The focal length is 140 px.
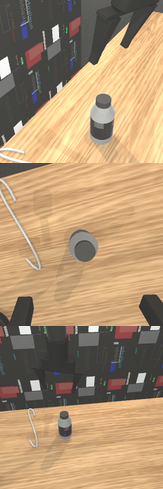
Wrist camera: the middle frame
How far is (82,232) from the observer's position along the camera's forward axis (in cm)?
22.9

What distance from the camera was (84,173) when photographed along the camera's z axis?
28.1cm

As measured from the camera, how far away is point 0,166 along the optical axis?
855 millimetres

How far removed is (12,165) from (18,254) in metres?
0.842

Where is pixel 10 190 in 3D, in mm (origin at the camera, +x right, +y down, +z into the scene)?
(-149, -113, 272)

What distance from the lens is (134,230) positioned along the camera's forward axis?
0.309 meters

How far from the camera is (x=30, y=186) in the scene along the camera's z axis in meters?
0.278

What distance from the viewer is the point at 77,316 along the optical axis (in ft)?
1.116

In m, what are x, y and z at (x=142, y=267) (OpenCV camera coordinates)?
(0.132, 0.051, 0.326)

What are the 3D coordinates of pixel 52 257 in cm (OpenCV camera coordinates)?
(-6.7, 3.0, 30.9)

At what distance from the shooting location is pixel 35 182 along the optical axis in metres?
0.278

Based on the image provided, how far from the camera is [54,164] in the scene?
274 mm

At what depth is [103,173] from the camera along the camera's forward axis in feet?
0.931

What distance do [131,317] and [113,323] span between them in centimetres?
4.6

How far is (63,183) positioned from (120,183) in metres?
0.113
